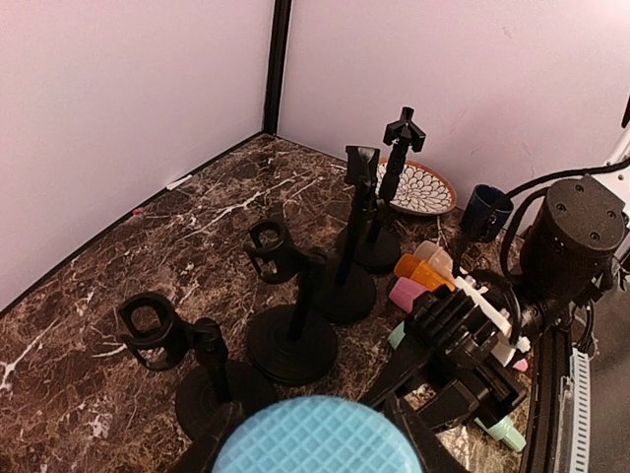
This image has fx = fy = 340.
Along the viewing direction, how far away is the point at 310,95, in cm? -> 81 cm
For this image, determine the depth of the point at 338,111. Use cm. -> 80 cm
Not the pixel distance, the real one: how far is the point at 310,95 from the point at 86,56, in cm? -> 56 cm
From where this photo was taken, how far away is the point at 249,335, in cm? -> 40 cm
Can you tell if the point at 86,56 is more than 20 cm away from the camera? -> yes
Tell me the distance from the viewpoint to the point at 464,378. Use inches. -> 7 in
